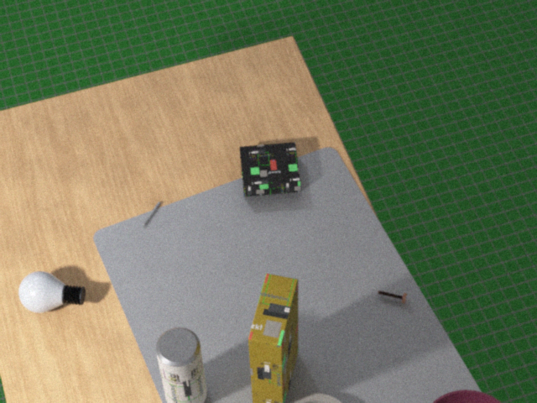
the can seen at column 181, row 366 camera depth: 5 feet
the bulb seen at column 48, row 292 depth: 5 feet
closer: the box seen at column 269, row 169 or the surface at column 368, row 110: the box seen at column 269, row 169
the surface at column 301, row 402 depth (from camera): 5 feet
